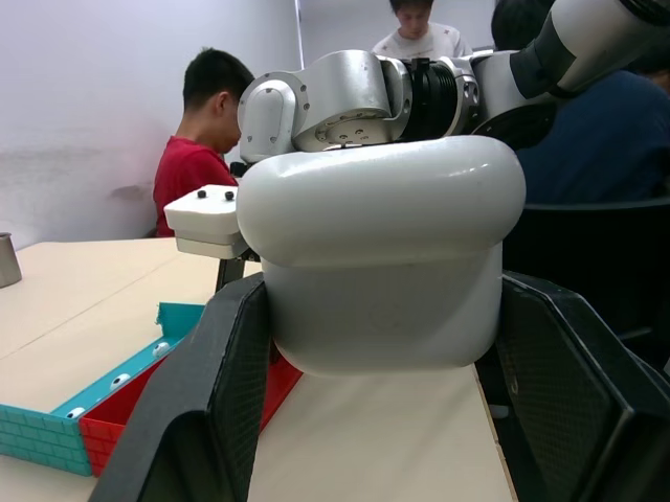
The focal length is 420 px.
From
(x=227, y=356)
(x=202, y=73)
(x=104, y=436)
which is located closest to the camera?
(x=227, y=356)

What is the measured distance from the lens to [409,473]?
0.814 feet

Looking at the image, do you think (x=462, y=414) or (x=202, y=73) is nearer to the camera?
(x=462, y=414)

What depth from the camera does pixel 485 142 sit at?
0.076 metres

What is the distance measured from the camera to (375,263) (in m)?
0.080

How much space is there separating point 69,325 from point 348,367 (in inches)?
20.13

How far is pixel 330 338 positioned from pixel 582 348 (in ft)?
0.154

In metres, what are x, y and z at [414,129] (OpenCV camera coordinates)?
(0.058, -0.090, 0.303)

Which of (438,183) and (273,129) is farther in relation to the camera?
(273,129)

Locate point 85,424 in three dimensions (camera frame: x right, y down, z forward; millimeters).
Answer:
(-145, 101, 236)

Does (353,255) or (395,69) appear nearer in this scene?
(353,255)

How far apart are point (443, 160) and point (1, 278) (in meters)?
0.767

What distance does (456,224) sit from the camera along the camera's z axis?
7.3 cm

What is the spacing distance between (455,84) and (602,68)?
0.092m

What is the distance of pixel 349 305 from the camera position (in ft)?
0.281

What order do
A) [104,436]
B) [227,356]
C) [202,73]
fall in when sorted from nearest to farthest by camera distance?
[227,356], [104,436], [202,73]

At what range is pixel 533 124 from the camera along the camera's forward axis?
0.322 metres

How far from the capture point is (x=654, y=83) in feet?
2.704

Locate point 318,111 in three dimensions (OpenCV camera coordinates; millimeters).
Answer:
(-11, -90, 266)

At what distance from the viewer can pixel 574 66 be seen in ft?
0.860

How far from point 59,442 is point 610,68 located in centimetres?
42.2

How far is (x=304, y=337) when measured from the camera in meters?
0.089
